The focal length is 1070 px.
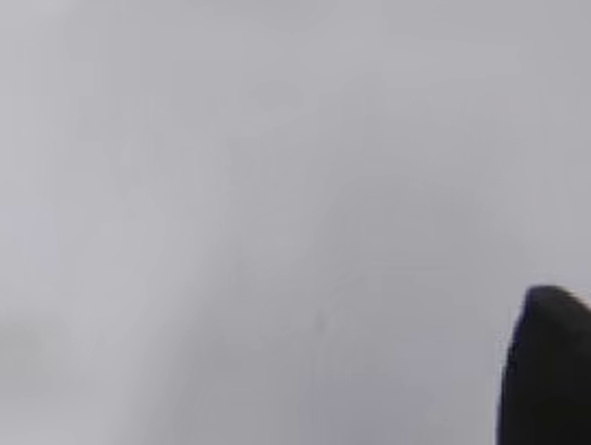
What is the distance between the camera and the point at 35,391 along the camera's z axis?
36.3 centimetres

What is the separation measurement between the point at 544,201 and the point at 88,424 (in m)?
0.18

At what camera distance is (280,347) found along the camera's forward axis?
1.245 feet

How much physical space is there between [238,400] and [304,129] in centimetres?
9.7

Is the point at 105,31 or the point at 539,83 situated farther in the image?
the point at 539,83

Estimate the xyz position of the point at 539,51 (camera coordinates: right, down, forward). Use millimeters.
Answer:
(89, -63, 393)

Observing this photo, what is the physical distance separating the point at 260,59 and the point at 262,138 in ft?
0.09

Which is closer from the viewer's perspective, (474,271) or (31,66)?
(31,66)

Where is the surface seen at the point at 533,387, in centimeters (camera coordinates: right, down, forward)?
(2.4, 1.7, 11.3)

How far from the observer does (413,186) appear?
386mm

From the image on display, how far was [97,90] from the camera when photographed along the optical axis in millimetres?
361

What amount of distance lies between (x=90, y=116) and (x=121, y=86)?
0.049 feet

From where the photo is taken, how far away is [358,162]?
15.01 inches

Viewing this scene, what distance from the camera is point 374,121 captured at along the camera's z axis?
38.1cm

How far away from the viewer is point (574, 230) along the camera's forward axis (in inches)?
15.74

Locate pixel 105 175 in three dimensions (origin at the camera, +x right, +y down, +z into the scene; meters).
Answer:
(-0.065, -0.016, 0.363)

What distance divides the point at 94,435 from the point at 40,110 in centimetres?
11.2

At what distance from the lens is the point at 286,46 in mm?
373

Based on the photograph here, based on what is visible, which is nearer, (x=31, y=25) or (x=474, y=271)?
(x=31, y=25)

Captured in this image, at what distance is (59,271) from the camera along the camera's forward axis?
362mm

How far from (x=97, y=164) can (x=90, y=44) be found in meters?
0.04
